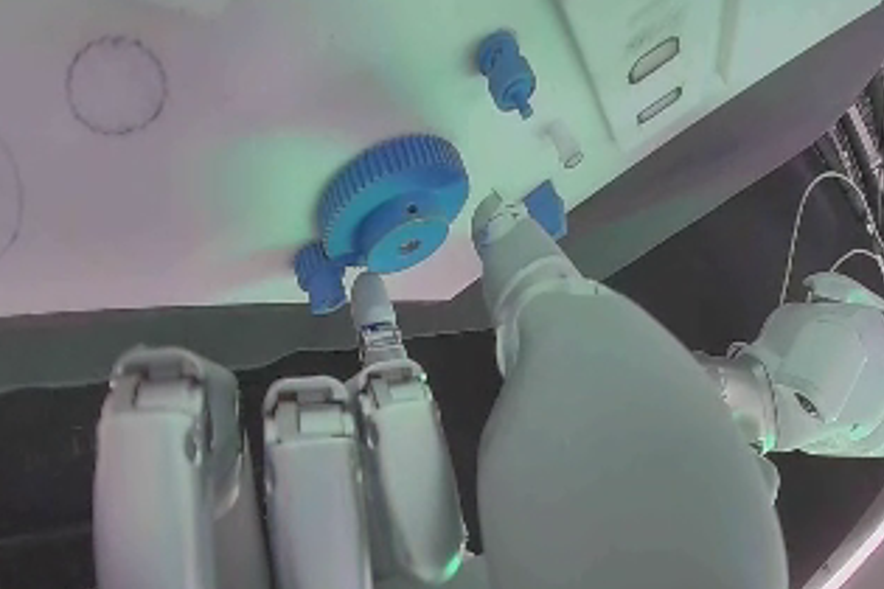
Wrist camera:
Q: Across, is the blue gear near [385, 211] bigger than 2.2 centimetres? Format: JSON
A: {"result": true}
